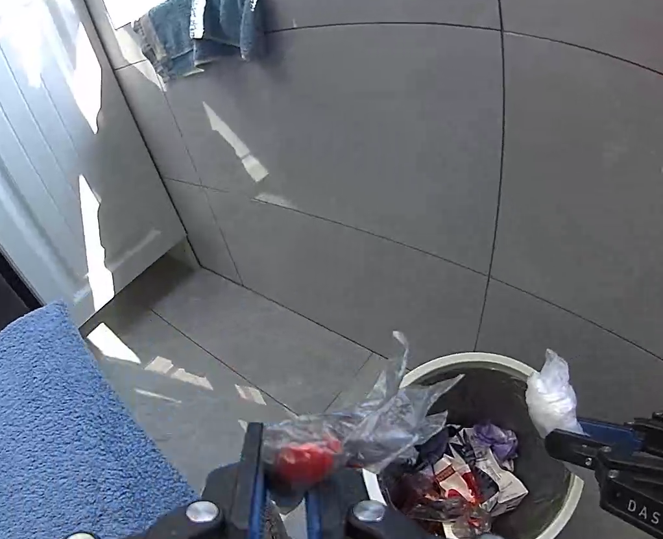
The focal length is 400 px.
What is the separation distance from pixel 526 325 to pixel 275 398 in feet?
1.617

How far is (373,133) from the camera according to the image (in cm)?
46.0

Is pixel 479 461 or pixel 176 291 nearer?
pixel 479 461

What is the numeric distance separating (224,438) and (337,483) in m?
0.690

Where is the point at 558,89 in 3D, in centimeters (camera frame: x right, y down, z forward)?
(20.5, -16.7, 28.9)

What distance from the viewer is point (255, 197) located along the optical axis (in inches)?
27.97

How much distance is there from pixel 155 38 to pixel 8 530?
0.691m

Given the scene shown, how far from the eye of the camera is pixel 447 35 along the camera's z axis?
0.323 metres

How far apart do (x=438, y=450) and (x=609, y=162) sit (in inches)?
16.44

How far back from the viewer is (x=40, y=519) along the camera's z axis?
0.155 m

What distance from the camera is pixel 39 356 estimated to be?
25.5 centimetres

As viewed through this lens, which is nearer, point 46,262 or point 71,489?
point 71,489

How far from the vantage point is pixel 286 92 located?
49.7 centimetres

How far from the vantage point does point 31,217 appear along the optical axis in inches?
25.62

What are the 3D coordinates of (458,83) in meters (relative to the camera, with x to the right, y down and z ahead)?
(0.129, -0.187, 0.352)

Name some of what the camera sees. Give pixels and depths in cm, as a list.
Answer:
- trash bin (477, 362): 44.1 cm

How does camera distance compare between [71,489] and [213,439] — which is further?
[213,439]

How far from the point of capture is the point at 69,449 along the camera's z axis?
0.192 m
